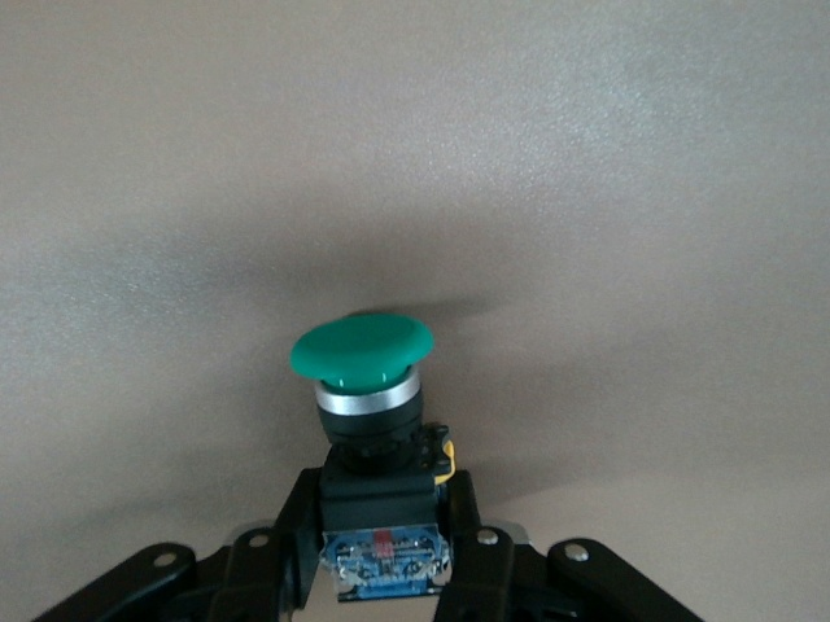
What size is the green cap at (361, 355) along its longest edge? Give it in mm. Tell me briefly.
Probably 35 mm.
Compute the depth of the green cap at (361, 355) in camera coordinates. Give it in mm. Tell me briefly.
Approximately 125 mm.
